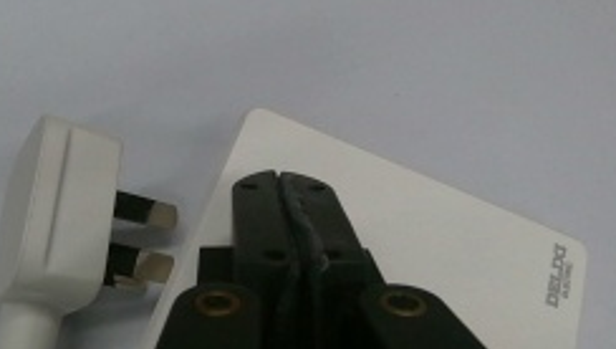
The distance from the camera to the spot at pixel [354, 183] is 12.4 centimetres.
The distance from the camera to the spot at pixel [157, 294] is 12.7 centimetres.
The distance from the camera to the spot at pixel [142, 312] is 12.4 centimetres.
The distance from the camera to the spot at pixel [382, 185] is 12.5 centimetres.
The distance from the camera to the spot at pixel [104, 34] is 15.1 centimetres.
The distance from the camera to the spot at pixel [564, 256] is 13.0 centimetres.
